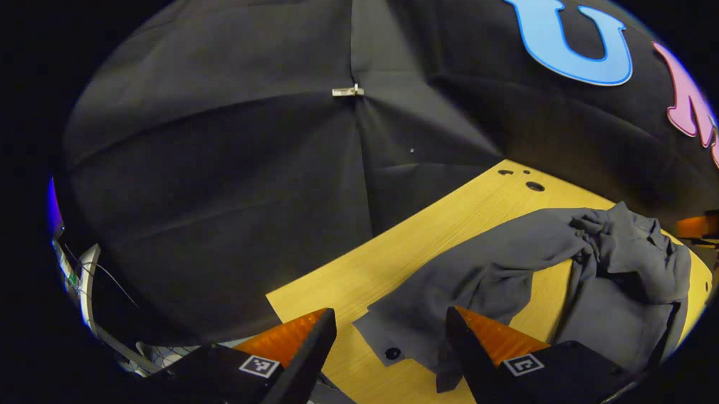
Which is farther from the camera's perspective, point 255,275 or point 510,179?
point 255,275

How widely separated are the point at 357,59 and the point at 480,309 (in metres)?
0.73

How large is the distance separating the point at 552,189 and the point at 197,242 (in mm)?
959

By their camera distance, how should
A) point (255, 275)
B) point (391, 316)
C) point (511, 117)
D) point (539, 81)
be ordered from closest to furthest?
point (391, 316)
point (539, 81)
point (511, 117)
point (255, 275)

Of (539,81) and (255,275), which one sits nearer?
(539,81)

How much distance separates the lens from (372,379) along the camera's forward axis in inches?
6.02

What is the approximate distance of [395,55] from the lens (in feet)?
1.81

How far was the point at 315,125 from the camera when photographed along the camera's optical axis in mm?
592

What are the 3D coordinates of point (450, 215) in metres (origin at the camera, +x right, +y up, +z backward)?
(0.158, -0.027, -0.371)

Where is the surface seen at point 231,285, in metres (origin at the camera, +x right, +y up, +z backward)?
(-0.430, -0.297, -0.614)

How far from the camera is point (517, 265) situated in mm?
226

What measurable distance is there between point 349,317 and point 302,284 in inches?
3.35

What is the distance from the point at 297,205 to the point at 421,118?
18.20 inches

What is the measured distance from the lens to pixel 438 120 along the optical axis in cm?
60.5

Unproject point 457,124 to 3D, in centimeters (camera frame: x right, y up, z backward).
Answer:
(28.1, 26.4, -59.4)

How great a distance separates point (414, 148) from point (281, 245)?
0.53 metres

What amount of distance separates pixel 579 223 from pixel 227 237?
0.83 meters

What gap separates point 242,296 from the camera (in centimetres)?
64.1

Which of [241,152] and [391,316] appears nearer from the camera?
[391,316]

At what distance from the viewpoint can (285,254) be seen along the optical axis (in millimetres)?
676

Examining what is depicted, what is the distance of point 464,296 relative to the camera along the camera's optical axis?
0.684 ft

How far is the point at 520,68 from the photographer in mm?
358

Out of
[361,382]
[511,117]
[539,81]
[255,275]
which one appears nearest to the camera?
[361,382]
